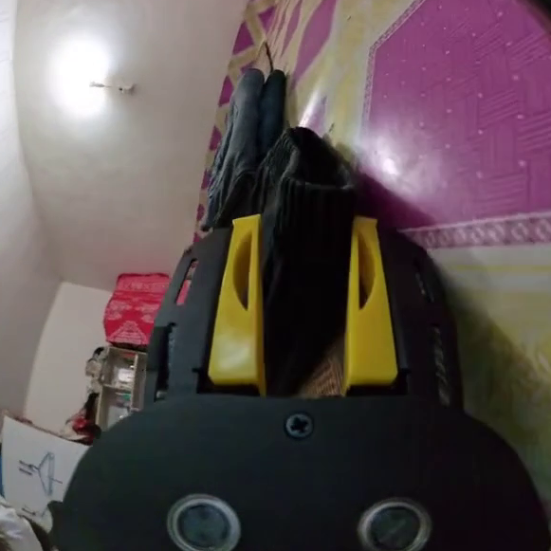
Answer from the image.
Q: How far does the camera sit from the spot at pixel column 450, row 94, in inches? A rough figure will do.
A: 5
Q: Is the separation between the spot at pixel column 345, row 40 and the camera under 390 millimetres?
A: yes
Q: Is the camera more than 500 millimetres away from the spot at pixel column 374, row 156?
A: no
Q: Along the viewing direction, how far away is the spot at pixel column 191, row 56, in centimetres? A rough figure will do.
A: 149
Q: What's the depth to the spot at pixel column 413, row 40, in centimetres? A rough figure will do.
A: 14
